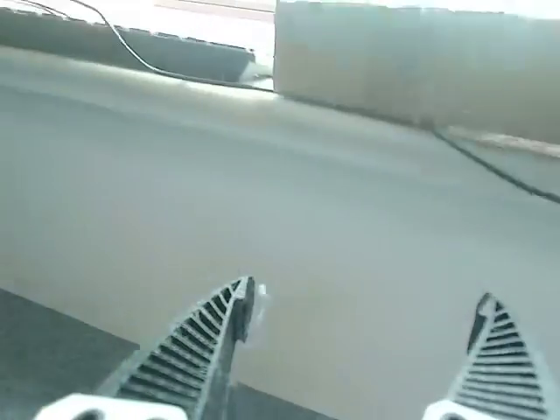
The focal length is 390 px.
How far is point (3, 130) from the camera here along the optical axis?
1.210ft

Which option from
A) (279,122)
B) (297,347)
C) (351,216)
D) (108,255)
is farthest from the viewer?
(108,255)

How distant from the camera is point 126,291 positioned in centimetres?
38.9

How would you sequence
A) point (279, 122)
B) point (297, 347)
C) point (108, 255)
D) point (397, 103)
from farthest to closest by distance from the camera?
point (108, 255), point (297, 347), point (279, 122), point (397, 103)

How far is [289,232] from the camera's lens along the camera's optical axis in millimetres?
305

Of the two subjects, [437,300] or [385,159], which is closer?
[385,159]

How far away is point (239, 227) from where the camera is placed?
318mm

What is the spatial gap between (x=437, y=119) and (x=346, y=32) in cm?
6.6

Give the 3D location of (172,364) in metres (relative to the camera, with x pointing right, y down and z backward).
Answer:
(-0.026, 0.034, -0.087)

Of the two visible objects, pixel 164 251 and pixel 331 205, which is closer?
pixel 331 205

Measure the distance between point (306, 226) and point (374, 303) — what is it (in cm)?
7.8

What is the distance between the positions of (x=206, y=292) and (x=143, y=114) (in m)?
0.163

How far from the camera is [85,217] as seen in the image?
0.373 metres

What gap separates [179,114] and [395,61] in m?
0.146

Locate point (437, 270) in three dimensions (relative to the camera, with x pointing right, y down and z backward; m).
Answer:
(0.103, 0.042, -0.275)

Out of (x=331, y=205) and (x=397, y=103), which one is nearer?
(x=397, y=103)

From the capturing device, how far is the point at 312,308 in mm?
322

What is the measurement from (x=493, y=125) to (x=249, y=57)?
0.155 metres

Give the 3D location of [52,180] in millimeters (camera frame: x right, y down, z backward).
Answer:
(-223, -28, -371)

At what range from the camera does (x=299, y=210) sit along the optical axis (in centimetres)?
29.4

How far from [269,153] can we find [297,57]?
7.6cm

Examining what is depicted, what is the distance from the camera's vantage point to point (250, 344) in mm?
358

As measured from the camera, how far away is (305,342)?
13.24 inches
